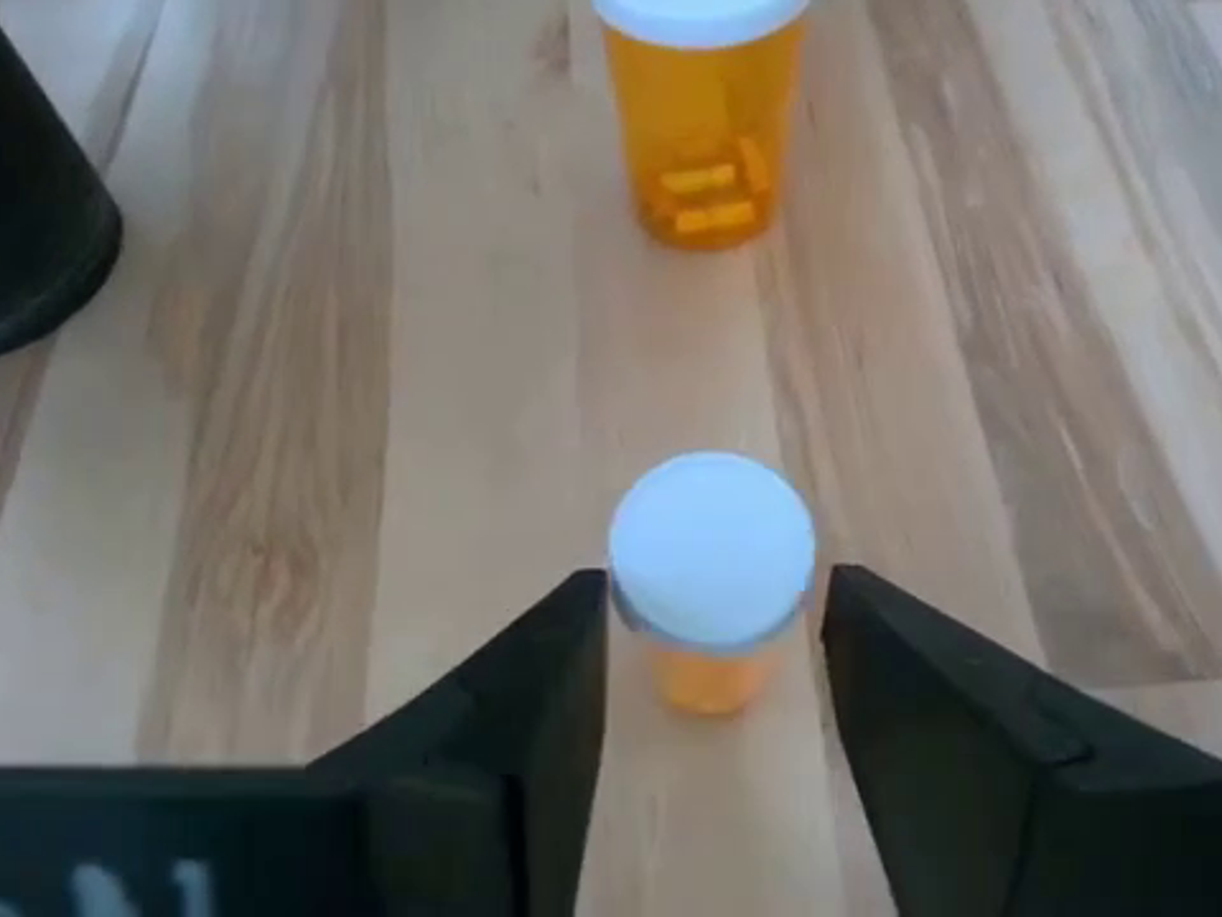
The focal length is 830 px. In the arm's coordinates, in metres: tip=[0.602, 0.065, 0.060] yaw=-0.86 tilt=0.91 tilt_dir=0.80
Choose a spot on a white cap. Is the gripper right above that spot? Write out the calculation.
White cap: pixel (714, 543)
Where the gripper would land: (723, 603)
Offset right in the image ≈ -0.001 m
Offset up in the image ≈ 0.003 m
Image right, in the arm's axes = (cos(yaw), sin(yaw)) = (cos(-0.86), sin(-0.86)) = (0.652, -0.758)
Image up, in the arm's axes = (-sin(yaw), cos(yaw)) = (0.758, 0.652)
Move = offset right × image right + offset up × image up = -0.001 × (0.652, -0.758) + 0.003 × (0.758, 0.652) = (0.002, 0.003) m
New position = tip + move = (0.602, 0.065) + (0.002, 0.003) = (0.604, 0.068) m
Length of the move = √(0.002² + 0.003²) = 0.004 m
Lined up (within 0.02 m)? 0.004 < 0.02, so yes
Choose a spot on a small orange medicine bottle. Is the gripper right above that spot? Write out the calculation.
Small orange medicine bottle: pixel (701, 52)
Where the gripper would land: (723, 603)
Offset right in the image ≈ 0.001 m
Offset up in the image ≈ 0.104 m
Image right, in the arm's axes = (cos(yaw), sin(yaw)) = (cos(-0.86), sin(-0.86)) = (0.652, -0.758)
Image up, in the arm's axes = (-sin(yaw), cos(yaw)) = (0.758, 0.652)
Move = offset right × image right + offset up × image up = 0.001 × (0.652, -0.758) + 0.104 × (0.758, 0.652) = (0.079, 0.067) m
New position = tip + move = (0.602, 0.065) + (0.079, 0.067) = (0.681, 0.132) m
Length of the move = √(0.079² + 0.067²) = 0.104 m
Lined up (within 0.02 m)? 0.104 ≥ 0.02, so no
